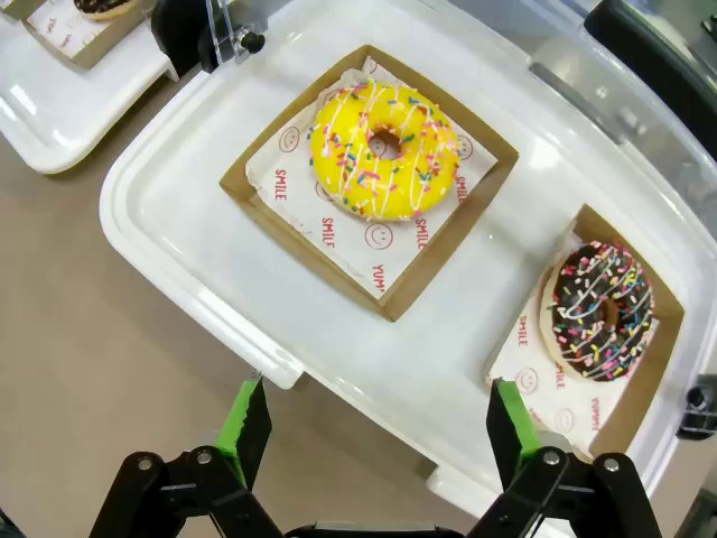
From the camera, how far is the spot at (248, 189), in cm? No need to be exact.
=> 25 cm
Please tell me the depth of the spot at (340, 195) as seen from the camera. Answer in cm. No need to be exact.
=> 23 cm
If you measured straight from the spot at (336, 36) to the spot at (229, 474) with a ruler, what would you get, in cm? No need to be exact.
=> 31 cm
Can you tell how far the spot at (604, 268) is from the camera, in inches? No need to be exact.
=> 9 in
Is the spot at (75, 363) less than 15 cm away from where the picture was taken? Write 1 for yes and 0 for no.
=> 0
